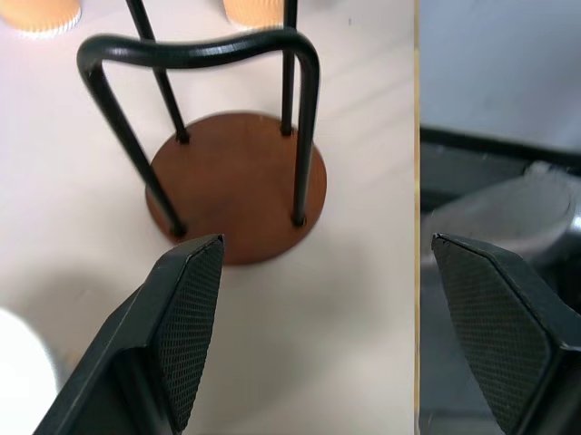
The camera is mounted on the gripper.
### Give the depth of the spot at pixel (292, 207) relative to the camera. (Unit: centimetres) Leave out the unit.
18.6

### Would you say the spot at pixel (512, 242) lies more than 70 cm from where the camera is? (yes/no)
No

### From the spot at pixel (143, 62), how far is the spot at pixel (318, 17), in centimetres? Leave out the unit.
24.5

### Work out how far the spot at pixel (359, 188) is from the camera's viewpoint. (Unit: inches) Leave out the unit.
8.6

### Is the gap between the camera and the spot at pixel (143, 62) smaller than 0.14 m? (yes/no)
Yes

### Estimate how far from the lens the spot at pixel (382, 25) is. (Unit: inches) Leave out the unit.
11.2

